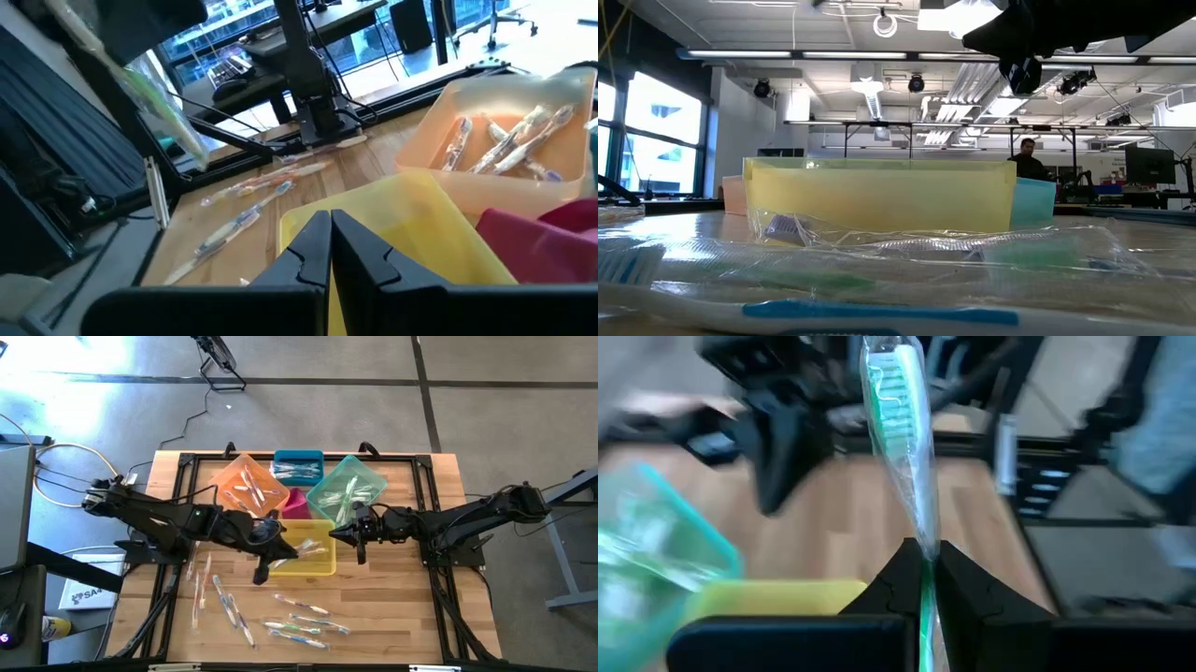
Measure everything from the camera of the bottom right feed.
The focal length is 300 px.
The point at column 778, row 594 closer than the green toothbrush at column 902, row 447? Format: JSON

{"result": false}

The point at column 693, row 618 and the point at column 773, row 459: which one is nearer to the camera? Format: JSON

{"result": "point at column 773, row 459"}

In terms of distance from the camera, does the point at column 1070, row 363 exceed the point at column 746, row 480? Format: JSON

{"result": true}

Checking: how far is the point at column 1108, row 546 from my camera right now? Report lengths in cm. Format: JSON

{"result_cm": 165.2}

What's the distance to the point at column 661, row 362 from the camera position? Report lengths in cm. Format: JSON

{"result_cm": 246.7}

